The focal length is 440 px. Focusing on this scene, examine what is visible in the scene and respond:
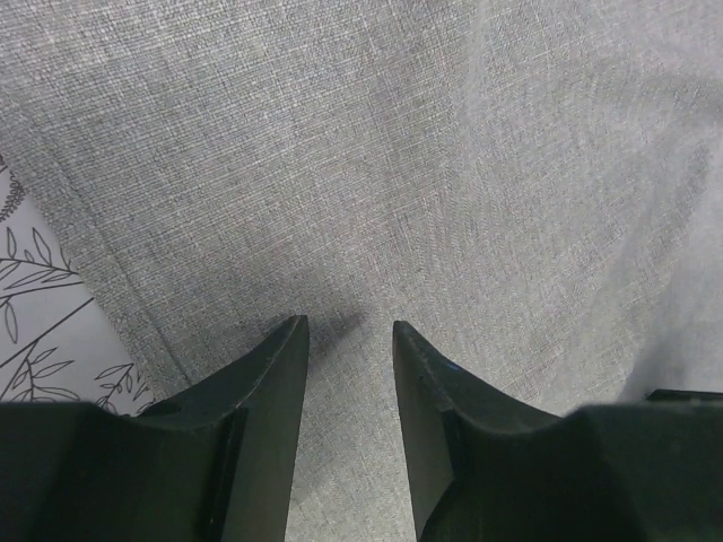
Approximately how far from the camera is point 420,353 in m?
0.107

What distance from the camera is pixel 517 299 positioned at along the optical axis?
0.669 feet

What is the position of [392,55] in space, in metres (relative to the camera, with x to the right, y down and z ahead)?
(0.013, -0.073, 0.147)

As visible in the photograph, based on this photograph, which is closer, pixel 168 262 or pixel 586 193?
pixel 168 262

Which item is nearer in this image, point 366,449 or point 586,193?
point 366,449

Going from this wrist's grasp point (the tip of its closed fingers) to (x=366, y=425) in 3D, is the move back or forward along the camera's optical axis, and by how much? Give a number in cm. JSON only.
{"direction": "forward", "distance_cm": 2.7}

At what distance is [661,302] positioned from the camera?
27.1cm

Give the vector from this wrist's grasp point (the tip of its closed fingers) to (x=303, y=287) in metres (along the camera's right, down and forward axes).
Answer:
(-0.015, -0.014, 0.000)

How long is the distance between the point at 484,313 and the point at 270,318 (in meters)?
0.098

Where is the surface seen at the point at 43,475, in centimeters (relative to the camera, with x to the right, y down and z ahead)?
(-2.1, 1.4, 3.0)

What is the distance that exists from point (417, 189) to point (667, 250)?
191mm

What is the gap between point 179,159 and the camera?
12.2 cm

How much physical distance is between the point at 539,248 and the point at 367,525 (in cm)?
14.5

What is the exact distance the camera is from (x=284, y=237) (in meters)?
0.142

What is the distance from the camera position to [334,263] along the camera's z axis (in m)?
0.153

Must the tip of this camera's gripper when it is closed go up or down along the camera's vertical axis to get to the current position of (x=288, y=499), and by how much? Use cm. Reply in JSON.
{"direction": "down", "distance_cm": 4.0}

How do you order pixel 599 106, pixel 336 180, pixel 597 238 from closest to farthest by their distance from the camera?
pixel 336 180, pixel 599 106, pixel 597 238

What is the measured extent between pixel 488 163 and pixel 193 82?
114 millimetres

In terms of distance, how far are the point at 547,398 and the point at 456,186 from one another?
0.133m

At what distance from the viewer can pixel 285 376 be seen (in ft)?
0.348

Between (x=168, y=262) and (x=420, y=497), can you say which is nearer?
(x=420, y=497)

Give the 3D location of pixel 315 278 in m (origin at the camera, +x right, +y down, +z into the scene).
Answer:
(-0.013, 0.001, 0.151)

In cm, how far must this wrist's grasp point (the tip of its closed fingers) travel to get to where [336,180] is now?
5.0

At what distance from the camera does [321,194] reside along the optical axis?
145 millimetres

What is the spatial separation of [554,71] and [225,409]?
18.7 centimetres

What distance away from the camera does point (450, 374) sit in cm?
9.4

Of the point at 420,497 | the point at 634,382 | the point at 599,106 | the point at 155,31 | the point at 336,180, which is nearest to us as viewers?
the point at 420,497
